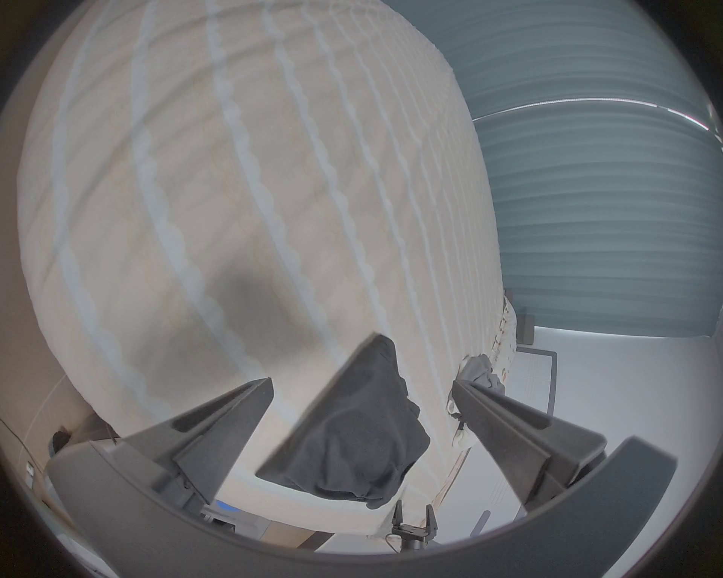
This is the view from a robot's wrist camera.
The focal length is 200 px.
Input: Is the spot at (220, 162) more in the foreground than the spot at (539, 266)? Format: JSON
Output: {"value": true}
Input: the spot at (397, 274) further from lens than the spot at (297, 123)
Format: JSON
Output: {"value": true}
Input: From the spot at (297, 123), how far is the spot at (353, 136)? In centimeters, please. Format: JSON
Output: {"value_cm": 7.6}
Input: Quick one: the spot at (201, 373) or the spot at (353, 136), which is farther out from the camera? Format: JSON
Output: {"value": "spot at (353, 136)"}
Input: What distance is there between the spot at (397, 274) and the spot at (350, 341)? In centimeters, please. Format: JSON
Output: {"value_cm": 11.3}
Input: What is the distance between the camera and the spot at (350, 341)? In centimeters, please. Format: JSON
Output: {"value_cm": 21.3}
